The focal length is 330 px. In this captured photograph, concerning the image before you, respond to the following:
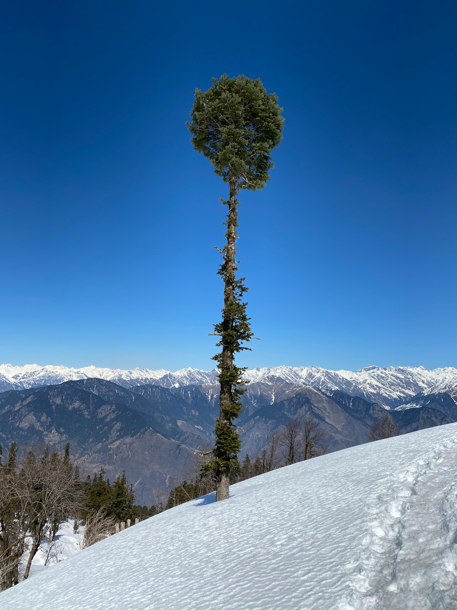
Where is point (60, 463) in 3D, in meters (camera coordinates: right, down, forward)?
(-18.10, 17.05, 35.47)

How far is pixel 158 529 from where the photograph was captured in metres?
11.0

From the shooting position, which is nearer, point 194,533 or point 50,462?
point 194,533

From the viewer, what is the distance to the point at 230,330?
14.1 metres

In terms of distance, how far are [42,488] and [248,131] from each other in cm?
3224

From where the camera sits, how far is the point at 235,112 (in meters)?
16.1

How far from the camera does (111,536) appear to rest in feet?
47.5

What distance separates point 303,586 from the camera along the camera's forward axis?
14.2ft

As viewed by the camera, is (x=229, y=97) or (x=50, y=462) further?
(x=50, y=462)

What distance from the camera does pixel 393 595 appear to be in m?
3.70

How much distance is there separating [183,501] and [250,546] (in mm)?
61078

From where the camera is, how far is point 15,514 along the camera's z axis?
30297 millimetres

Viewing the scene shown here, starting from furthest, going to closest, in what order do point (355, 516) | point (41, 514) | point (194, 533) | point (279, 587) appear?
1. point (41, 514)
2. point (194, 533)
3. point (355, 516)
4. point (279, 587)

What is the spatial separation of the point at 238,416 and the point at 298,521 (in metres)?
6.94

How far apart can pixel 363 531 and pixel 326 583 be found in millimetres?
1363

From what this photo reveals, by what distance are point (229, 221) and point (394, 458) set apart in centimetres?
1156

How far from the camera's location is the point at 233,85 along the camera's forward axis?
53.7 feet

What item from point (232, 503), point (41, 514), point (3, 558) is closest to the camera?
point (232, 503)

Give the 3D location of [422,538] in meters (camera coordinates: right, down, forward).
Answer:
(2.76, 3.32, 4.68)

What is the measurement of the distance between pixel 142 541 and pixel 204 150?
17.6 meters

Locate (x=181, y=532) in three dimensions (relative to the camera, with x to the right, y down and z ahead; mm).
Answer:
(-1366, 6584, 9516)

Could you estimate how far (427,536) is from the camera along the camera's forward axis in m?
4.69

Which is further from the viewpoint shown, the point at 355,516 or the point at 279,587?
the point at 355,516
